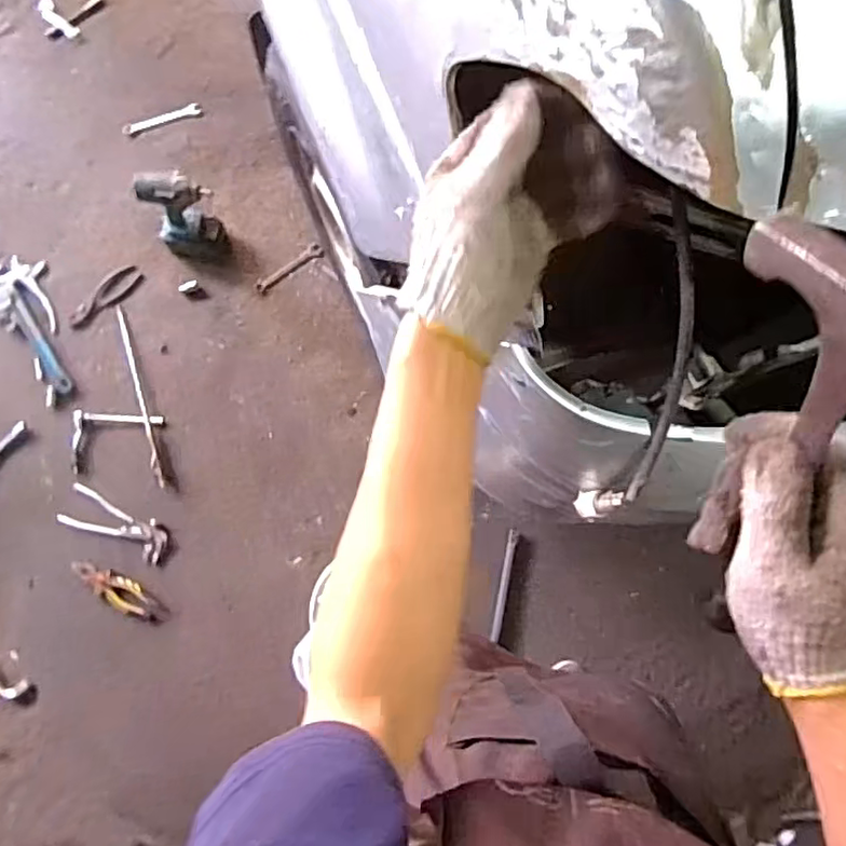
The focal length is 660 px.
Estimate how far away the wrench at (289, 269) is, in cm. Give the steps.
Opposite edges: (256, 290), (322, 247)
Real span across the view ≈ 18.5 cm
Apparent span = sqrt((322 - 256)^2 + (290 - 247)^2) = 79 px
Distance from the camera = focal length * real span / apparent span = 660 * 18.5 / 79 = 154.6 cm
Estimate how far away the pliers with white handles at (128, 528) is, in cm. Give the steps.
Opposite edges: (59, 513), (162, 563)
Real span across the view ≈ 24.9 cm
Apparent span = sqrt((162 - 59)^2 + (563 - 513)^2) = 114 px
Distance from the camera = focal length * real span / apparent span = 660 * 24.9 / 114 = 144.2 cm
